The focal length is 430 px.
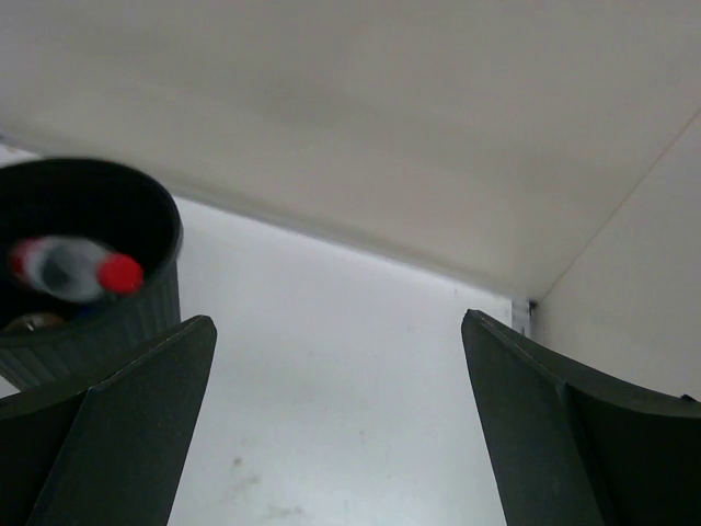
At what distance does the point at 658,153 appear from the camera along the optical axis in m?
0.58

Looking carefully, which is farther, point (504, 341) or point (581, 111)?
point (581, 111)

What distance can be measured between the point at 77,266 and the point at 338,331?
0.39 metres

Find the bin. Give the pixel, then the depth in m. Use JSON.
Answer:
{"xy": [99, 318], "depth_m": 0.360}

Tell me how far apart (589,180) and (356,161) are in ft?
1.17

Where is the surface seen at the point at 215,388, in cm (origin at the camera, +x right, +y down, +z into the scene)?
(-19.5, 17.3, 61.0)

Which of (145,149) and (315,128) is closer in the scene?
(315,128)

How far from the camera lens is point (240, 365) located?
640mm

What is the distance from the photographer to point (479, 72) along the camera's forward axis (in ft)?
1.87

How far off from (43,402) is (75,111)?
91.6cm

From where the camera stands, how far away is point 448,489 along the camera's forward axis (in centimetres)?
57.8

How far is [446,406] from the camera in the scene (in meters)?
0.66

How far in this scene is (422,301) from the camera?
0.79 metres

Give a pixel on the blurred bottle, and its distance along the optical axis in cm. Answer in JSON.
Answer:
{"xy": [71, 269], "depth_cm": 43.6}

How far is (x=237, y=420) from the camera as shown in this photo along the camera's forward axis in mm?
587

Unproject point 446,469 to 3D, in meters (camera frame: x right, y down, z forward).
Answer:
(0.129, 0.281, 0.595)

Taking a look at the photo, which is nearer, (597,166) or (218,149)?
(597,166)

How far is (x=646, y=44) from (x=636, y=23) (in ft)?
0.09

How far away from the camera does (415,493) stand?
567 millimetres
